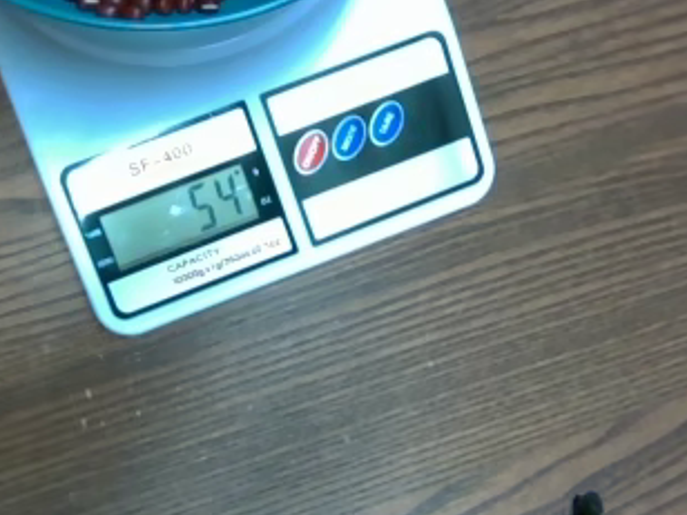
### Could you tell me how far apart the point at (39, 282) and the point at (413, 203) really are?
5 in

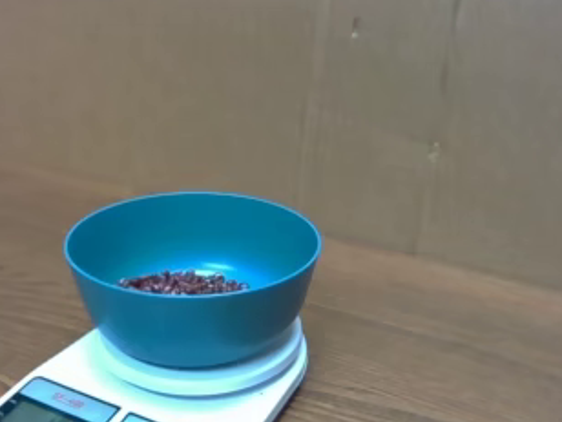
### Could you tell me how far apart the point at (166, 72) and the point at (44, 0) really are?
8 in

